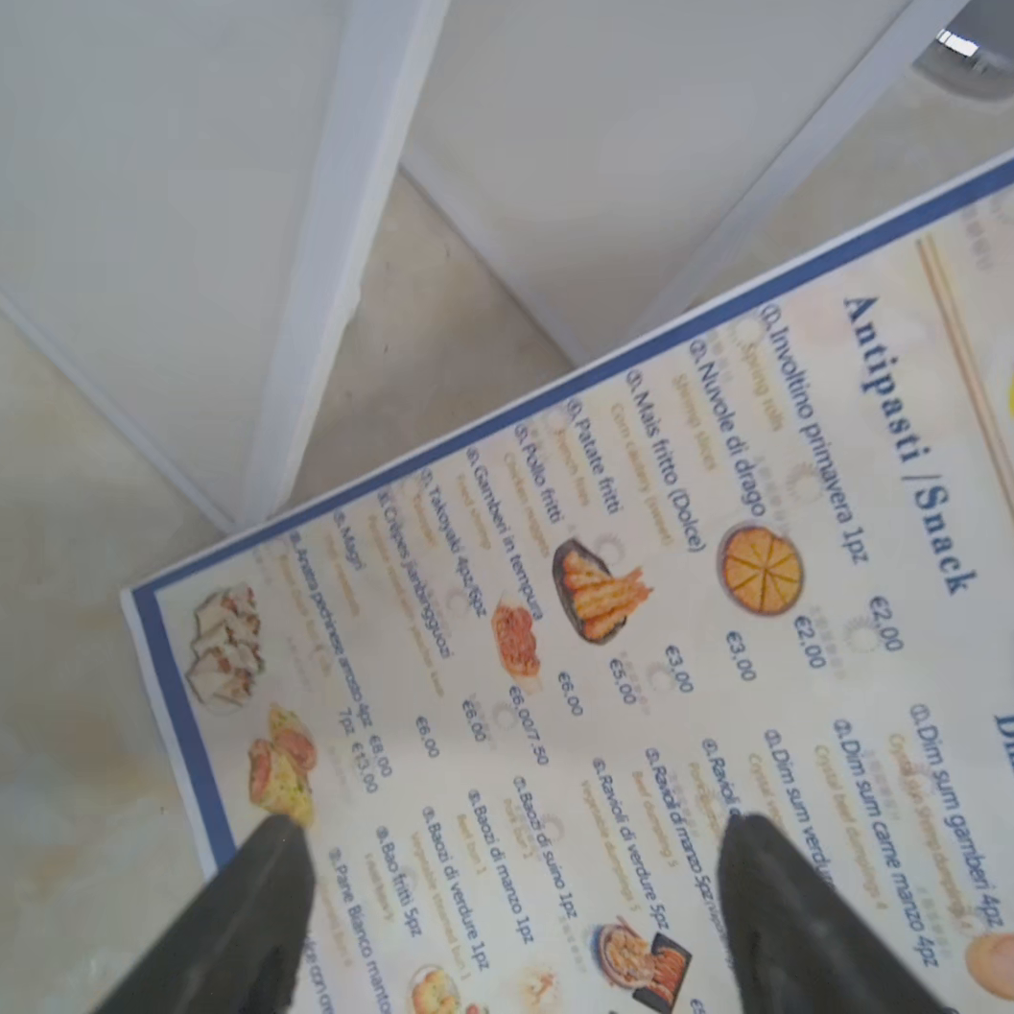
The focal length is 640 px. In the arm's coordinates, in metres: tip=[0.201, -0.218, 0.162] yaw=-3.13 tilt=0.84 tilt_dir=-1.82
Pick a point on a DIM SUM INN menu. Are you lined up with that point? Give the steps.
DIM SUM INN menu: at (695, 596)
Where the gripper would land, going straight down: (402, 775)
Error right in the picture ≈ 0.061 m
Error up in the picture ≈ 0.041 m
Picture right, in the arm's axes = (cos(yaw), sin(yaw)) = (cos(-3.13), sin(-3.13)) = (-1.000, -0.012)
Picture up, in the arm's axes = (-sin(yaw), cos(yaw)) = (0.012, -1.000)
Move = error right · picture right + error up · picture up = 0.061 · (-1.000, -0.012) + 0.041 · (0.012, -1.000) = (-0.061, -0.042) m
New position = tip + move = (0.201, -0.218) + (-0.061, -0.042) = (0.140, -0.260) m
Distance to move = √((-0.061)² + (-0.042)²) = 0.074 m
Lined up (within 0.02 m)? 0.074 ≥ 0.02, so no
